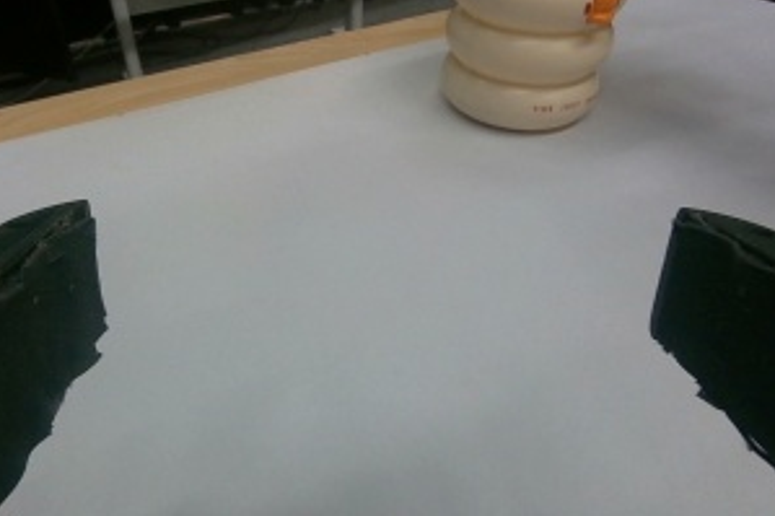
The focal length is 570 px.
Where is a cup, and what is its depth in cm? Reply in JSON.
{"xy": [532, 37], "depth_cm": 32.1}
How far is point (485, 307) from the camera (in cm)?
24.8
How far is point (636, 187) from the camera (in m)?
0.315
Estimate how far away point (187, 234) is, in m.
0.290
